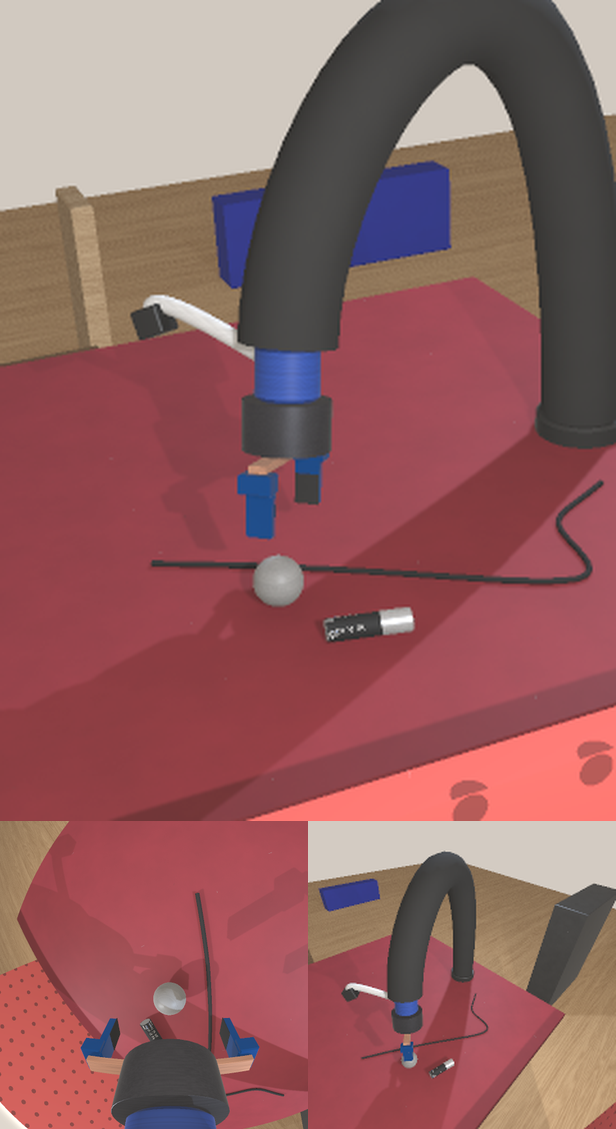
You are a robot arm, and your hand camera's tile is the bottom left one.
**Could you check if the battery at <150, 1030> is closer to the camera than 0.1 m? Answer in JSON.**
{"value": false}

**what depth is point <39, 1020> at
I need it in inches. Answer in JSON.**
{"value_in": 18.9}

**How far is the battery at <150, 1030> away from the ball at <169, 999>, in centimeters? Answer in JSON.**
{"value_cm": 8.0}

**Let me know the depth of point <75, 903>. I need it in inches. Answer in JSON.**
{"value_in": 9.2}

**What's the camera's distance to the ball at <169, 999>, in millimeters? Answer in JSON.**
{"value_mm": 189}

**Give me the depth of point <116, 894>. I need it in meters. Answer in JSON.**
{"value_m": 0.206}

